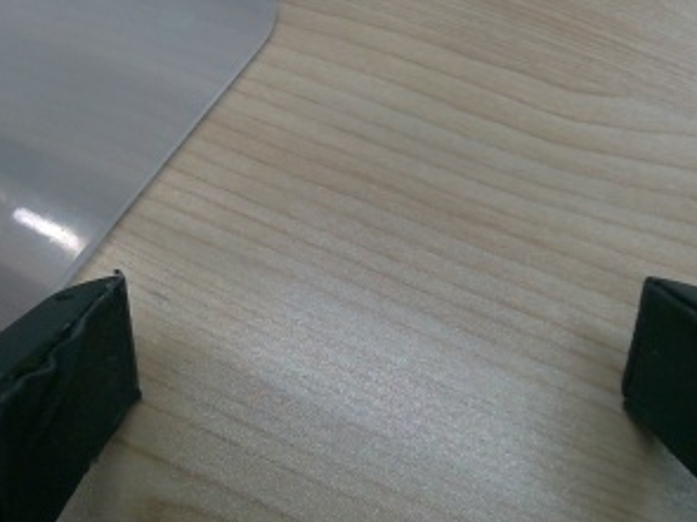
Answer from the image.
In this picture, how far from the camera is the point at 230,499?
8.9 centimetres
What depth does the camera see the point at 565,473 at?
9.3 centimetres
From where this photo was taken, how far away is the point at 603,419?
9.8 centimetres
